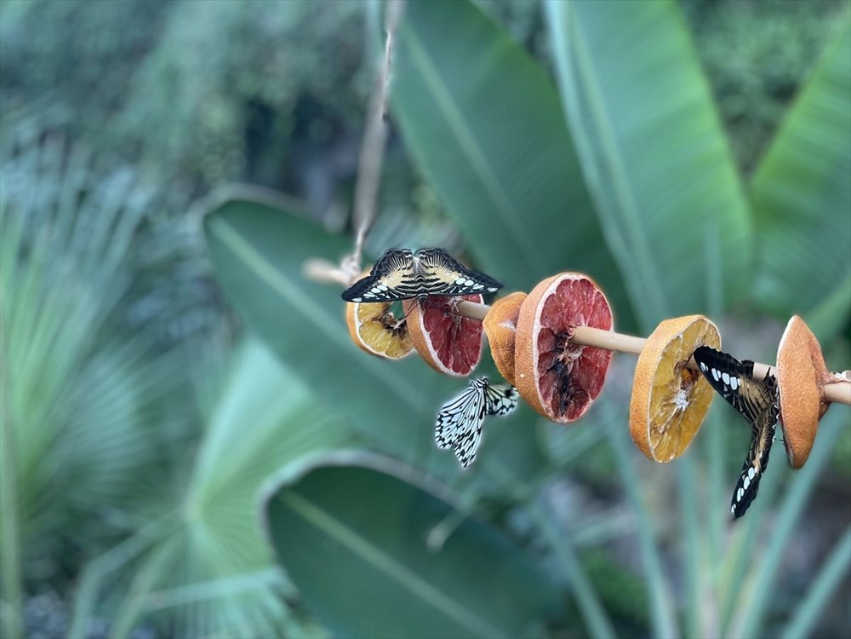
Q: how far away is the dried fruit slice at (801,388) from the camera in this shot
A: 69.0 centimeters
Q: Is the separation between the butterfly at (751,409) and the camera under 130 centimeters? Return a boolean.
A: true
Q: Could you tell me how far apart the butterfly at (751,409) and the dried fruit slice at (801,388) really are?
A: 2.9 centimeters
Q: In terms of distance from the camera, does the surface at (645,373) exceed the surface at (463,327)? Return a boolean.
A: false
